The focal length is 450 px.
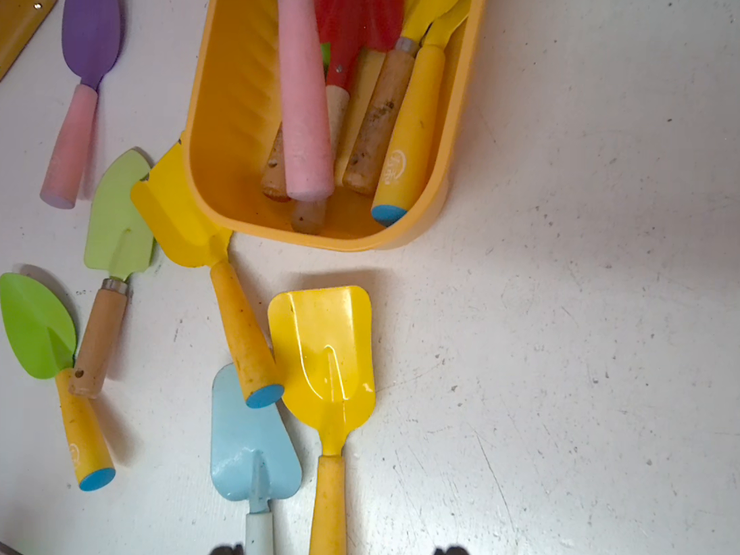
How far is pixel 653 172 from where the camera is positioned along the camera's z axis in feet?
0.84

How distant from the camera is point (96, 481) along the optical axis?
321 mm

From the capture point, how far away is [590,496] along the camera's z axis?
244mm

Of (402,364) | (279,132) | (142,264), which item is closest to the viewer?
(402,364)

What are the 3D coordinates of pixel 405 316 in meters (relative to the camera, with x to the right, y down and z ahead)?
(0.022, 0.024, 0.291)

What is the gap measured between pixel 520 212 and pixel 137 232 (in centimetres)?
29.3

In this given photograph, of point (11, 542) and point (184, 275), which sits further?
point (11, 542)

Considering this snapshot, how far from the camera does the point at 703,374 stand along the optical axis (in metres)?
0.24

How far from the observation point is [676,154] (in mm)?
254

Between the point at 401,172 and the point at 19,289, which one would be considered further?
the point at 19,289

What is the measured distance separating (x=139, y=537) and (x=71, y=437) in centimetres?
9.1

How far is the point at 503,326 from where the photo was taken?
0.888ft

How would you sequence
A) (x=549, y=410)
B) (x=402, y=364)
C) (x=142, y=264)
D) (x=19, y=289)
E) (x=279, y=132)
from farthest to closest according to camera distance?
(x=19, y=289) → (x=142, y=264) → (x=279, y=132) → (x=402, y=364) → (x=549, y=410)

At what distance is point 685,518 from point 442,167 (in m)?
0.21

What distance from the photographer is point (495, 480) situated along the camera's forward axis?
260 mm

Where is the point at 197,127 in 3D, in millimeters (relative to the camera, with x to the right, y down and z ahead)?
(-109, -87, 289)

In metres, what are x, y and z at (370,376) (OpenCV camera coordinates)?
(-0.001, 0.059, 0.281)

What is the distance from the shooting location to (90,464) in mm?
320

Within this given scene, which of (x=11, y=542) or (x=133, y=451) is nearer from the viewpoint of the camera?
(x=133, y=451)

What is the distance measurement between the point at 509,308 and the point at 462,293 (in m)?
0.03

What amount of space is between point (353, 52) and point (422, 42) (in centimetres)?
4.6

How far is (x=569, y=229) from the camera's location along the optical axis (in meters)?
0.27

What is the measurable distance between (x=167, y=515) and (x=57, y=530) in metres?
0.12
